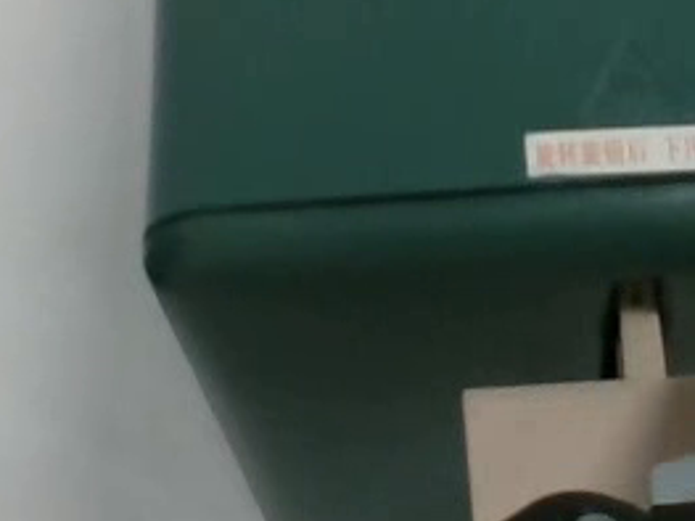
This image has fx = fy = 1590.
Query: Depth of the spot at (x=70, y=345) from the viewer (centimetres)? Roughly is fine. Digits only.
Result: 37
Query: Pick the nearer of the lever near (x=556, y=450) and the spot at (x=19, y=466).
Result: lever near (x=556, y=450)
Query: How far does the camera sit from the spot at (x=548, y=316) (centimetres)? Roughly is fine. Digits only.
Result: 20
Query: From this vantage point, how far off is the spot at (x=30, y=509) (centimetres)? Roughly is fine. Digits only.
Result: 35
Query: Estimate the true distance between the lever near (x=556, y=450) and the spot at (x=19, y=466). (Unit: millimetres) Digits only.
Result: 184
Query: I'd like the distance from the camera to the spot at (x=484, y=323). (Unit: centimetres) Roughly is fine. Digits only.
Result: 21
